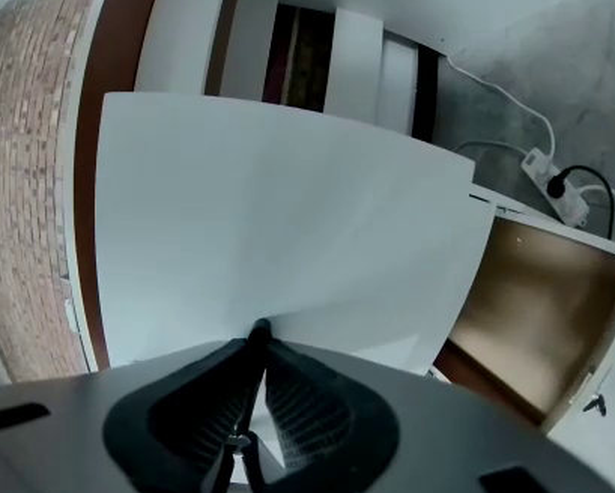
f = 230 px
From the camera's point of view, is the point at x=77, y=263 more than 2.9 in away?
yes

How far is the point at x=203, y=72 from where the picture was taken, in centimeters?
17.3 cm

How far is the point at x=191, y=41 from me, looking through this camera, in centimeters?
15.9 cm

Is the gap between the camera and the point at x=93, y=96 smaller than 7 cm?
no

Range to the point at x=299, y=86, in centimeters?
66.6 cm

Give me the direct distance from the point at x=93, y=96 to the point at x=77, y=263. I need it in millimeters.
150 mm

